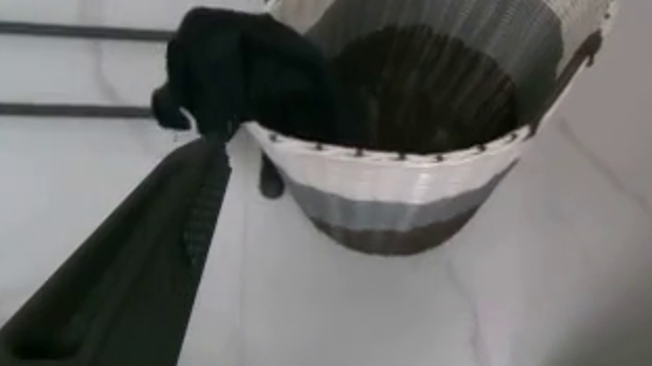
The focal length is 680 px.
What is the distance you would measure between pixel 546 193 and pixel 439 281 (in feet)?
0.867

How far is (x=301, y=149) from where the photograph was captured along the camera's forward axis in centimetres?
67.6

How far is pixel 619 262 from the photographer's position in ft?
3.777

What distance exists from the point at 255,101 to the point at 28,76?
0.616 metres

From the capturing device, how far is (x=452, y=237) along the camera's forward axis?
1.119 meters

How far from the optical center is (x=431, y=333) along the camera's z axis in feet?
3.503

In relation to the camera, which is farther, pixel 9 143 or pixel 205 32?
pixel 9 143

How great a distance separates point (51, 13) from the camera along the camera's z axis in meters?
1.176

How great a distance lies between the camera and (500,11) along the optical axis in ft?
3.278

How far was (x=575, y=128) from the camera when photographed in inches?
48.32

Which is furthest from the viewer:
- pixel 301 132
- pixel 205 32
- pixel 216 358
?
pixel 216 358

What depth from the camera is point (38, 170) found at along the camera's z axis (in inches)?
42.69

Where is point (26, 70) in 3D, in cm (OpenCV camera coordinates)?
(-46.7, -18.0, 113.6)

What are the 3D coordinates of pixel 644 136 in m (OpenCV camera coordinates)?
(0.624, -0.091, 1.248)

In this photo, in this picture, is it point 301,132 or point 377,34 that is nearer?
point 301,132

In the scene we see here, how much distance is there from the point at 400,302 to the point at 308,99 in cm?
47.4

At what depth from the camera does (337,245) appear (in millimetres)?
1096

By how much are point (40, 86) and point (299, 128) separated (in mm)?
575

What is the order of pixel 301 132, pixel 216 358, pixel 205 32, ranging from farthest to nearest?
pixel 216 358 > pixel 301 132 > pixel 205 32

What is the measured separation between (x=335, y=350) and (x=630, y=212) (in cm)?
60.0

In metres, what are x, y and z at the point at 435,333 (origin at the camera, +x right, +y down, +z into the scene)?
(0.175, 0.239, 1.068)

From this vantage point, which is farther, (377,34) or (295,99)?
(377,34)

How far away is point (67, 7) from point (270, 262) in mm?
548
